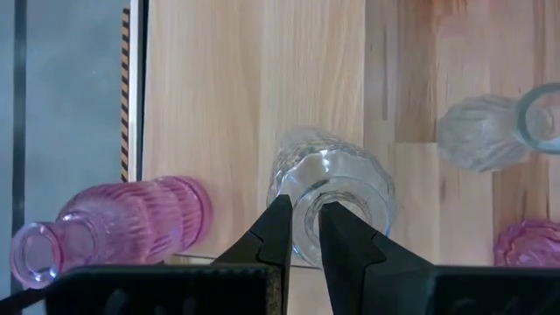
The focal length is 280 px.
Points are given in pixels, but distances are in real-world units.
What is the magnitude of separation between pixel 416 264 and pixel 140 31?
333 millimetres

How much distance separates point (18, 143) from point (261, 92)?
1.701m

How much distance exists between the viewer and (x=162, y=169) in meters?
0.256

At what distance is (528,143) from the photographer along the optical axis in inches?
5.88

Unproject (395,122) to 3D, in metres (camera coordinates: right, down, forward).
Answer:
(0.106, -0.035, 0.265)

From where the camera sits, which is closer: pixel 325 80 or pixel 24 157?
pixel 325 80

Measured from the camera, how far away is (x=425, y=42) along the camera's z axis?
262 mm

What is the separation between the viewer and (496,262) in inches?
9.60

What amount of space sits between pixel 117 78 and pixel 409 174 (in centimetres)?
139.7

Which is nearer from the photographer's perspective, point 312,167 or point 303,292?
point 312,167

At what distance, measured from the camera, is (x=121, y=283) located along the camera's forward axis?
0.034 m

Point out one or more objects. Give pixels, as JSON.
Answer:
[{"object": "clear vase", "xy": [328, 178]}]

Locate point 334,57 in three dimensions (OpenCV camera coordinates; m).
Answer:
(0.043, -0.084, 0.232)

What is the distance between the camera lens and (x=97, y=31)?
1313 mm

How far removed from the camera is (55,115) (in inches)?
52.71

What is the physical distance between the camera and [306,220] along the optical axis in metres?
0.106

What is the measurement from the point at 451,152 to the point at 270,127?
0.480 ft

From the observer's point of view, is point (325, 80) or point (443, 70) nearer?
point (325, 80)
